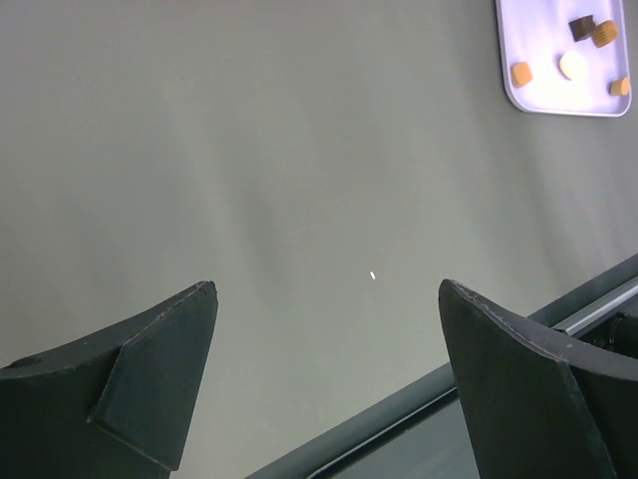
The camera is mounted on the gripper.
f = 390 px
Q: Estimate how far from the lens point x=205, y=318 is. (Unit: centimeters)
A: ~13.7 centimeters
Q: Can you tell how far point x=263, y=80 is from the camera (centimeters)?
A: ~35.4 centimeters
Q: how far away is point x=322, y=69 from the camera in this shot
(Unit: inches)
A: ~14.8 inches
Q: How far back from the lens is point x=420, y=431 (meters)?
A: ~0.394 meters
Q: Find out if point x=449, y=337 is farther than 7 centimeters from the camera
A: yep
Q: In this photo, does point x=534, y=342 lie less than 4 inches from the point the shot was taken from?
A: yep
